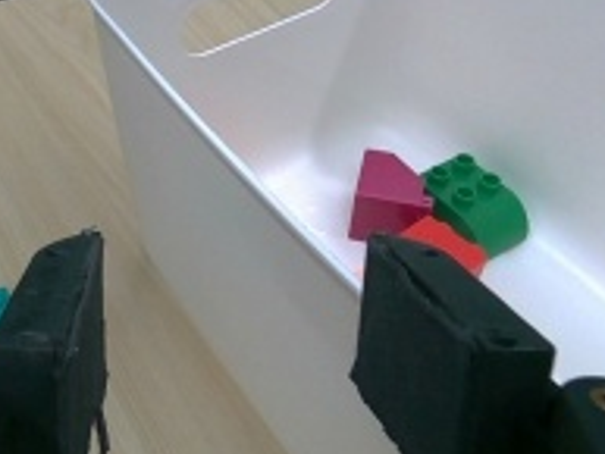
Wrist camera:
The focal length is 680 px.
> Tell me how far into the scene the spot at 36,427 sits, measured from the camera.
I'd estimate 7.0 centimetres.
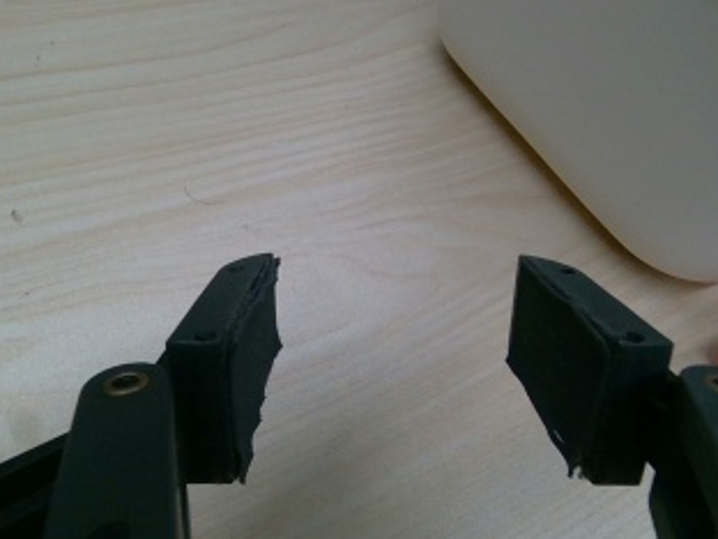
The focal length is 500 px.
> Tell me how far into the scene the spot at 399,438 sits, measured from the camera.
I'd estimate 13.3 centimetres.
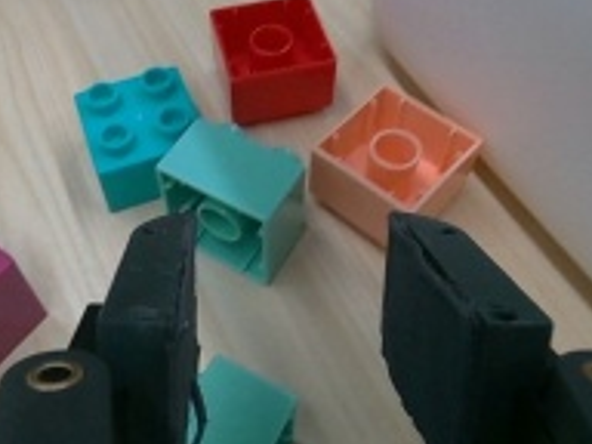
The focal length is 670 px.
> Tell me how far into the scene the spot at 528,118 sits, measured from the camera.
I'd estimate 16.3 centimetres.
